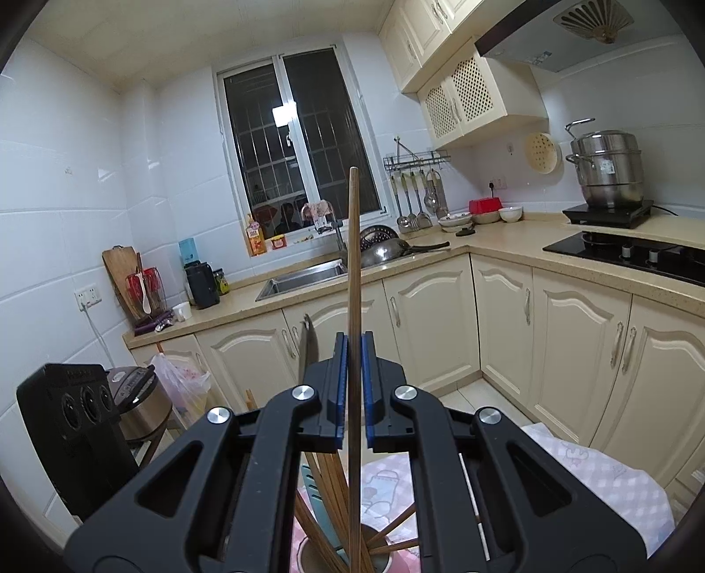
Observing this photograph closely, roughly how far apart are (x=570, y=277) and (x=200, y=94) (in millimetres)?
2155

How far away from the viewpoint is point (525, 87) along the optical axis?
88.2 cm

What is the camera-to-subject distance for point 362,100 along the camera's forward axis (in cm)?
152.6

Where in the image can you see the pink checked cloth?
(617, 481)

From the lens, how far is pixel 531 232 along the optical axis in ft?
3.507

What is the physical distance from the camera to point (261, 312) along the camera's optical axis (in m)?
1.063

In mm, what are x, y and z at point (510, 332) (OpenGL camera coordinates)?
(650, -257, -991)

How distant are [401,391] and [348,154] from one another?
177.1 centimetres

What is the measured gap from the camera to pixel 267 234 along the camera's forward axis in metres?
1.653

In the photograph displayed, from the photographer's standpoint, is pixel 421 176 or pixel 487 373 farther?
pixel 421 176

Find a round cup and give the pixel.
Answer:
(388,560)

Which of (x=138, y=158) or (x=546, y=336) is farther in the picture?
(x=138, y=158)

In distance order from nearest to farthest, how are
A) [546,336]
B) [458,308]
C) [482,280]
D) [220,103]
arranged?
1. [546,336]
2. [482,280]
3. [458,308]
4. [220,103]

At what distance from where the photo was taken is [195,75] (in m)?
1.261

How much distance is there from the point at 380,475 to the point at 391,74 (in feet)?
6.705

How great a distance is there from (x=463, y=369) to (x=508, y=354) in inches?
12.83

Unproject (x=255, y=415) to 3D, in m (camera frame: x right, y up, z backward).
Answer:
(-0.031, -0.044, -0.071)

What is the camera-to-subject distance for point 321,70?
1.507m

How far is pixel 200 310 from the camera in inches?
48.99
